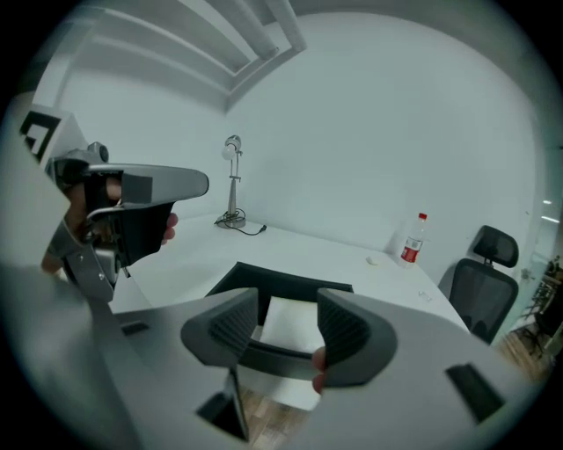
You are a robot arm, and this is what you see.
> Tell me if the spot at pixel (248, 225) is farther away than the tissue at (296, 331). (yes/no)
Yes
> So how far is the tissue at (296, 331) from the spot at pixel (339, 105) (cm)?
Around 82.5 cm
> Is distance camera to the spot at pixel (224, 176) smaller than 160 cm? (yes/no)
Yes
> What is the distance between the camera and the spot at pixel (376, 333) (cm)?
Around 4.4 cm
